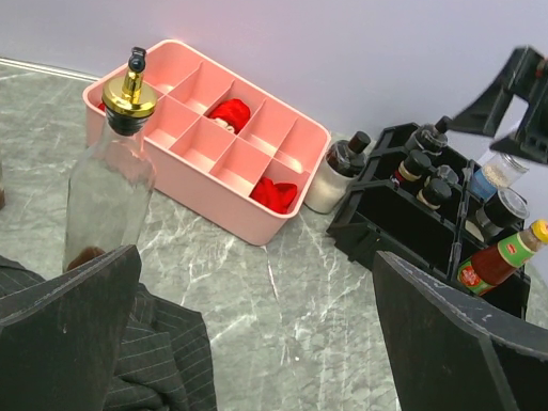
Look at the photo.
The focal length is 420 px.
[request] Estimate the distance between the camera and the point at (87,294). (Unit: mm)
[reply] Measured from the camera, the point at (87,294) is 107mm away.
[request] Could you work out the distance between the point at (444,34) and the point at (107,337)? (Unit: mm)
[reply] The 3D distance between the point at (444,34) and the point at (107,337) comes to 781mm.
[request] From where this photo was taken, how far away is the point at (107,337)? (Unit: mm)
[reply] From where the picture was taken, the point at (107,337) is about 121mm away.
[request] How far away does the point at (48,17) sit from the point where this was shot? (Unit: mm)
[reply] By my estimate, the point at (48,17) is 597mm from the camera.
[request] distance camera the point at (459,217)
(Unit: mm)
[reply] The range from the camera to the point at (459,217) is 683mm.
